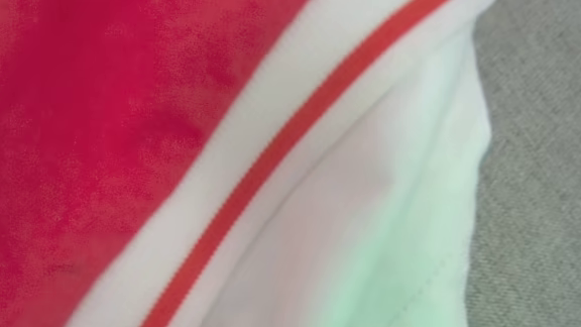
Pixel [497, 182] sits 13 cm from the camera.
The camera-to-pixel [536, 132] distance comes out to 14 cm.
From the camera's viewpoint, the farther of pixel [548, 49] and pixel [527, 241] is pixel [548, 49].
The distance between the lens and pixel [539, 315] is 13 cm.
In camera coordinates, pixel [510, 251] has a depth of 13 cm.
